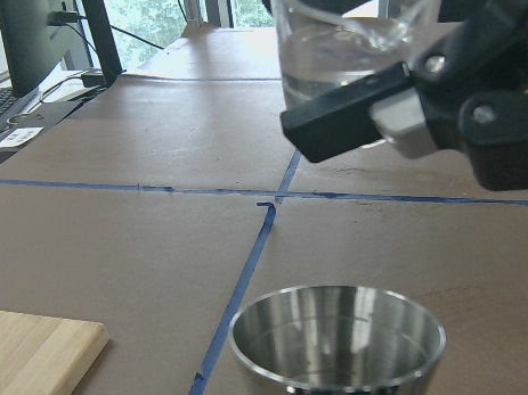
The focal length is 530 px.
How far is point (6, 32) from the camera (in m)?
0.797
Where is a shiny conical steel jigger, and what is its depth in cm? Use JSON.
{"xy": [338, 360], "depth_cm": 20.9}
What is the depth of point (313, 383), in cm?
20.9
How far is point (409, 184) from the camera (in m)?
0.597
